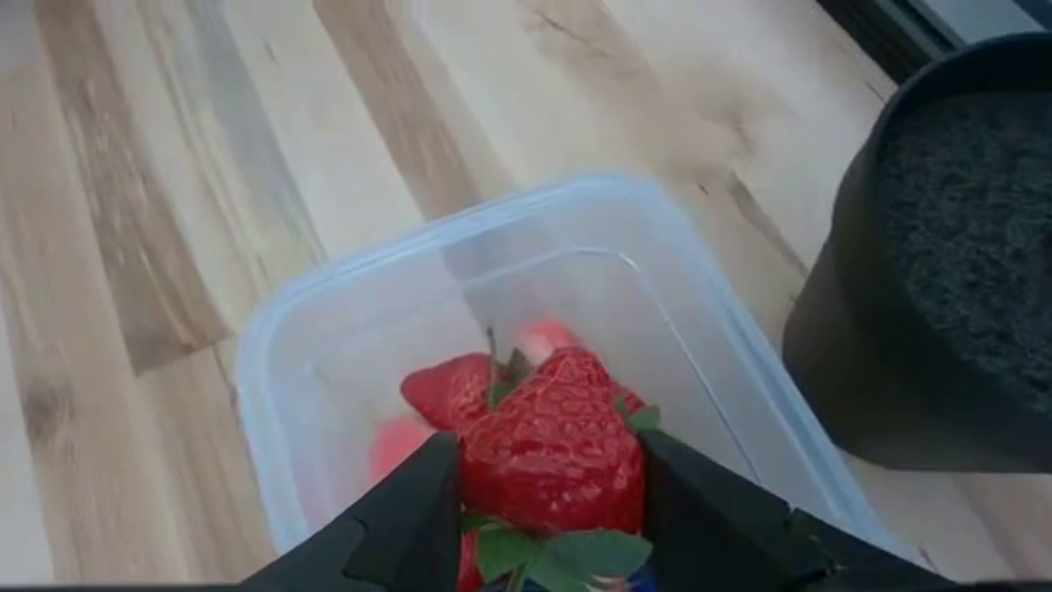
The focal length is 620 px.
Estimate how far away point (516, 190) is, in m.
0.271
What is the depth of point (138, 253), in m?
0.265
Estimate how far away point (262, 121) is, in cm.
29.0
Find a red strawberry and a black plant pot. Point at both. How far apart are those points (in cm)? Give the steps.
Red strawberry: at (552, 459), depth ≈ 9.1 cm
Black plant pot: at (917, 411), depth ≈ 16.6 cm
Gap in the image plane ≈ 10.6 cm
Depth gap = 16.6 − 9.1 = 7.5 cm
Distance = √(gap in the image plane² + depth gap²) = √(10.6² + 7.5²) = 13.0 cm
